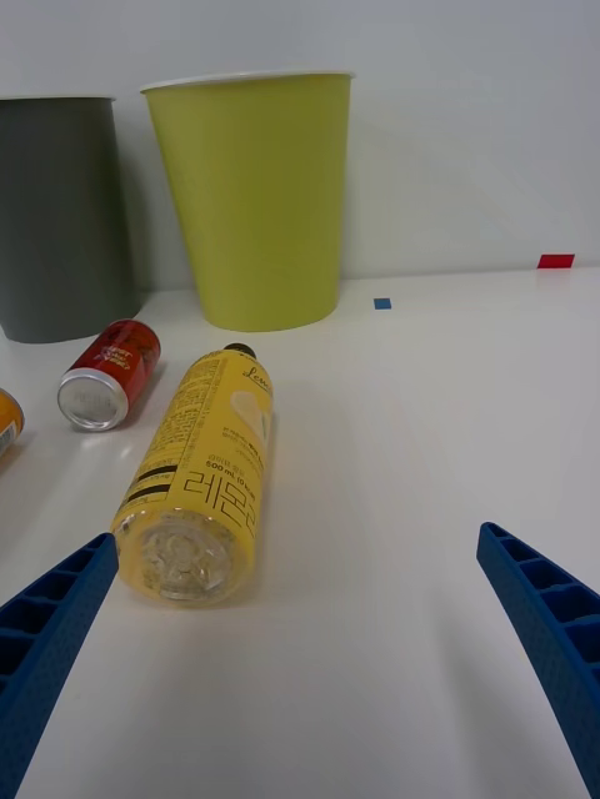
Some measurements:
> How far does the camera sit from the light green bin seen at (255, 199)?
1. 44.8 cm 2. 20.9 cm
1
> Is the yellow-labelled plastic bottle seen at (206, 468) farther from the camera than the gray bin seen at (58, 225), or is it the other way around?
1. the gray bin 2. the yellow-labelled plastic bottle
1
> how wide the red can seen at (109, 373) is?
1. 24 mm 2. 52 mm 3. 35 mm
2
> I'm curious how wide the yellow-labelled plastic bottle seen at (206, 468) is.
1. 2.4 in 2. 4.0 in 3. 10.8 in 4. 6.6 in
1
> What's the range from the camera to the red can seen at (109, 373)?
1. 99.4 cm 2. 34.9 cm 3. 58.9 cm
2
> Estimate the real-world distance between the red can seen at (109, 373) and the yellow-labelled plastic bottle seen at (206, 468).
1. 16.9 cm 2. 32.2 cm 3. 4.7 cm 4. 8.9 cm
1
